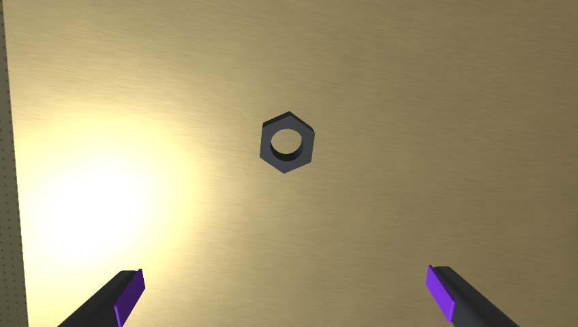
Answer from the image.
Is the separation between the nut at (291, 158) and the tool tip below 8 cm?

No

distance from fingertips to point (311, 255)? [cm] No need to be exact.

Approx. 19 cm

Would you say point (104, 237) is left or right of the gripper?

Left

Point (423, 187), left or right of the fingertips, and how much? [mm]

Right: 117 mm

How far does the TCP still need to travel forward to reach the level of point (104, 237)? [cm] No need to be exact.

Approx. 15 cm

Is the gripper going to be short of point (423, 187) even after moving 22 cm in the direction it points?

No

